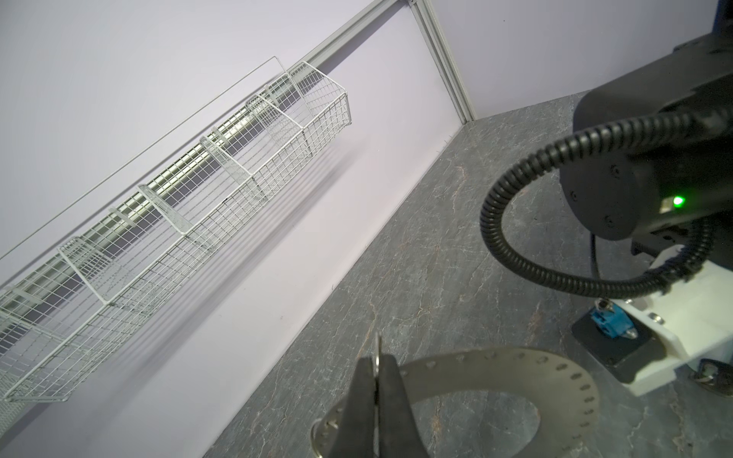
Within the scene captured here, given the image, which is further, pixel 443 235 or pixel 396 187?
pixel 396 187

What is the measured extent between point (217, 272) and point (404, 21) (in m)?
0.760

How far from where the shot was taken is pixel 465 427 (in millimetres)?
281

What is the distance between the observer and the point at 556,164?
95 millimetres

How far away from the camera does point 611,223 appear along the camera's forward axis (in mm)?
130

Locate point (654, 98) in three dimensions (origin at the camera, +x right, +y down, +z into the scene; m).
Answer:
(0.109, -0.046, 0.099)

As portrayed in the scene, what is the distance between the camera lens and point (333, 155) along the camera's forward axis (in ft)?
2.079

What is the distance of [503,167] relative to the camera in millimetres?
550

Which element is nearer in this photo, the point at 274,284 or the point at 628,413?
the point at 628,413

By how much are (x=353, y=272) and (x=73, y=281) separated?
1.551ft

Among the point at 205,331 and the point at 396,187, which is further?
the point at 396,187

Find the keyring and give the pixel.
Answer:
(555, 381)

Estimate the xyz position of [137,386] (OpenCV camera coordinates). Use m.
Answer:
(-0.421, 0.270, 0.463)

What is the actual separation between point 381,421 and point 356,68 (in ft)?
2.331

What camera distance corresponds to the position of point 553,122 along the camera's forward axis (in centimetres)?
55.8

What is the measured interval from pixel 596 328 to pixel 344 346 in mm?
390

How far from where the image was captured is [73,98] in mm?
372

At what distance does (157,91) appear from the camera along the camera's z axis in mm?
422
